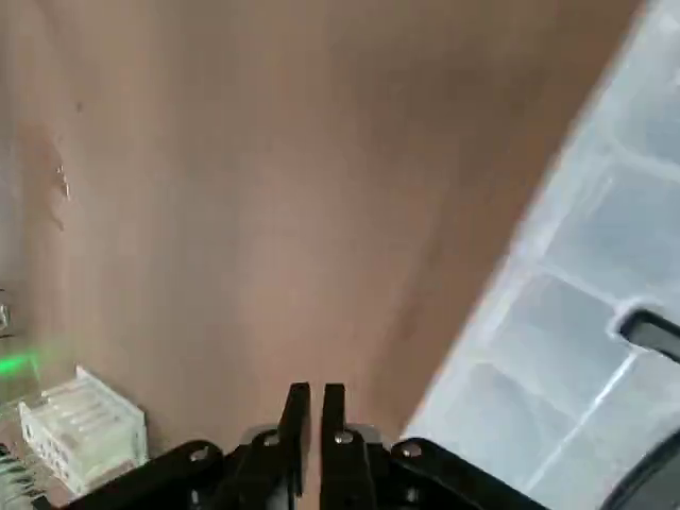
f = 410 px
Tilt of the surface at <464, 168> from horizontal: 0°
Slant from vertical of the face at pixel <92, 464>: 12°
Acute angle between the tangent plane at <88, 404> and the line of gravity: 1°
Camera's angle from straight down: 36°
